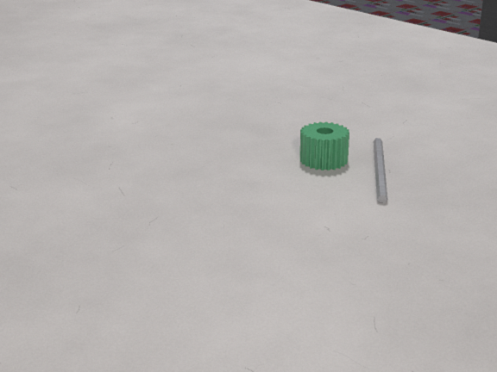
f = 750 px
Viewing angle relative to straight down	63°
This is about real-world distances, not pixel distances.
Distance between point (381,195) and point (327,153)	38 mm
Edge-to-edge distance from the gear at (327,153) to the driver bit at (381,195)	12 mm
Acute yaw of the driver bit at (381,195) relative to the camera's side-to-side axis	83°
